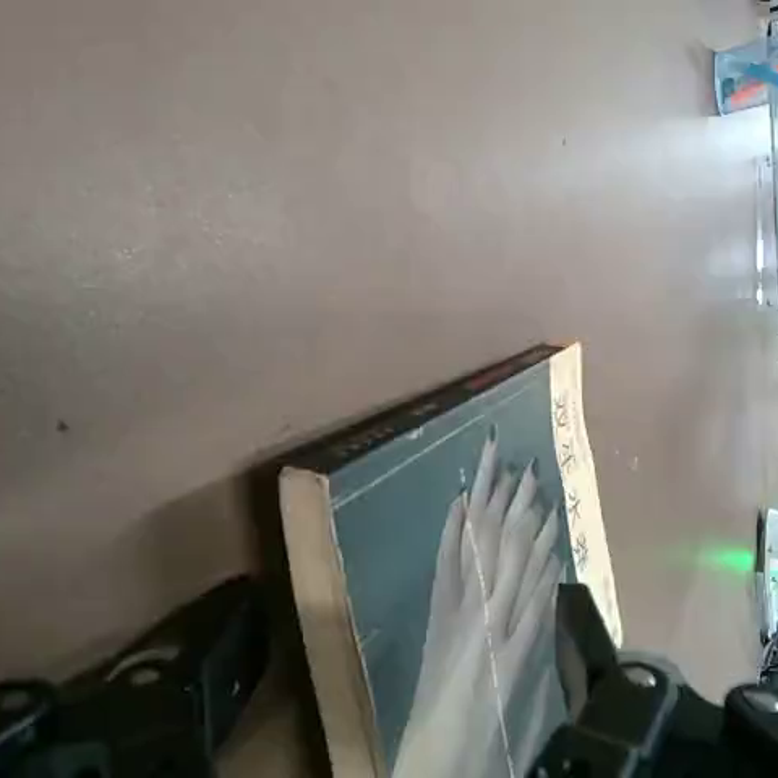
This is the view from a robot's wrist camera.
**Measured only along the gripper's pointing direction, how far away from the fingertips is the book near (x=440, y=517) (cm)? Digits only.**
2.4

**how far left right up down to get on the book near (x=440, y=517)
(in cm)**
0.5 right / 1.4 up

